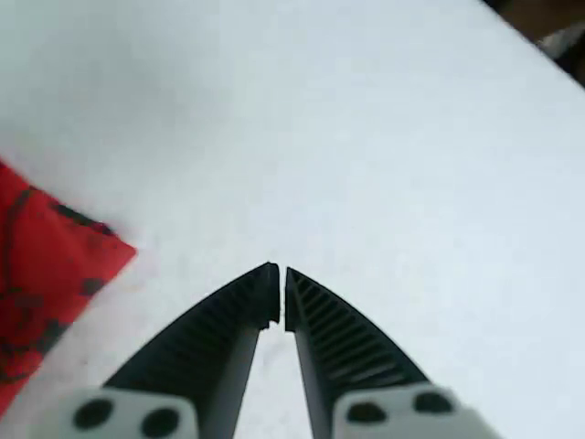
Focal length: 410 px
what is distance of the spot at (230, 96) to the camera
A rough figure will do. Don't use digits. twenty-four centimetres
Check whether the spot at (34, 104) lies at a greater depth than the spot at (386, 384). yes
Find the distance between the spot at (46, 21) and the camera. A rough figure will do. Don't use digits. twenty-two centimetres
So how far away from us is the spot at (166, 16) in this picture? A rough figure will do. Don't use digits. twenty-four centimetres
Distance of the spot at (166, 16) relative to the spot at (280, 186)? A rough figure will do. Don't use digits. eleven centimetres
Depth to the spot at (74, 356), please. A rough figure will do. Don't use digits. twenty-two centimetres
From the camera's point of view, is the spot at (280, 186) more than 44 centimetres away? no
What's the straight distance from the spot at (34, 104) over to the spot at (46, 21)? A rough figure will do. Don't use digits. five centimetres
